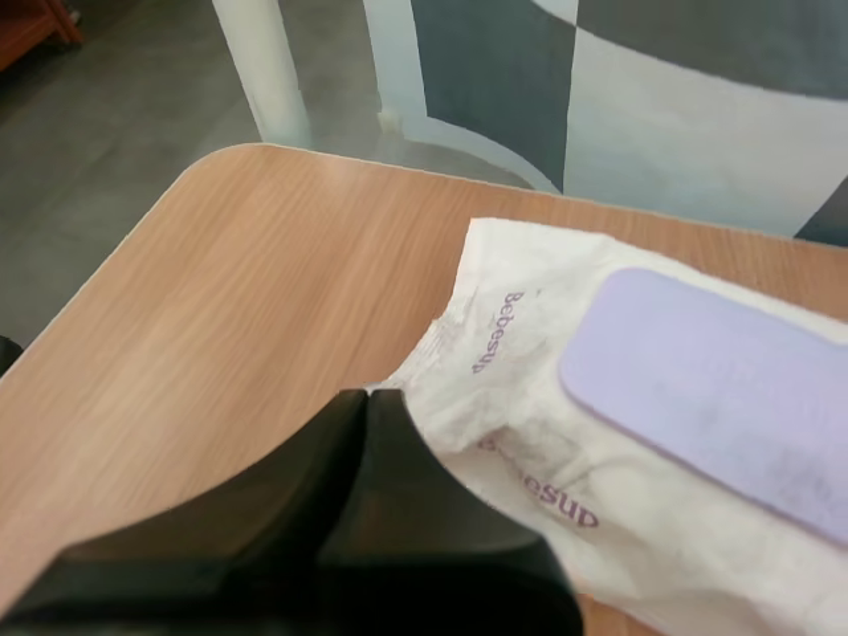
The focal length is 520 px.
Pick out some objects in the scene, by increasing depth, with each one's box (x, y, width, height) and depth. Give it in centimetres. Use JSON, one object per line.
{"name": "white wet wipes pack", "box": [383, 220, 465, 416], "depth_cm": 13.7}
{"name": "checkered chair", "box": [364, 0, 484, 246], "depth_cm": 25.6}

